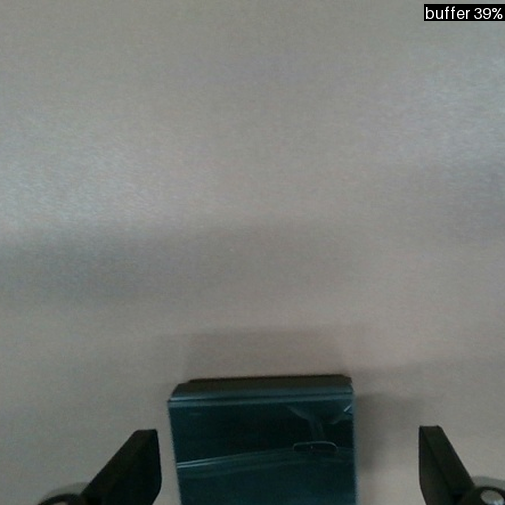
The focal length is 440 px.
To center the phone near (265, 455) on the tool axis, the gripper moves 8 millimeters left and 4 millimeters down.
